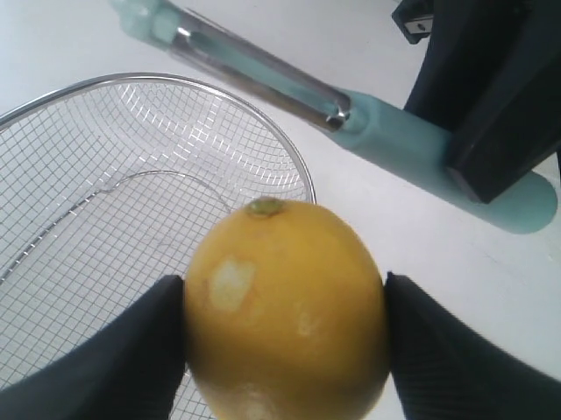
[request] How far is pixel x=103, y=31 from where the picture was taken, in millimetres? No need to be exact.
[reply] 432 mm
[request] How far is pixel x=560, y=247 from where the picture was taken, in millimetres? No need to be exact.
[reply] 438 mm
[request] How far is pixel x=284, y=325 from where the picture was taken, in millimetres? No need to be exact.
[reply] 91 mm
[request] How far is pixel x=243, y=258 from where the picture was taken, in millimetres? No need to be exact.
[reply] 97 mm
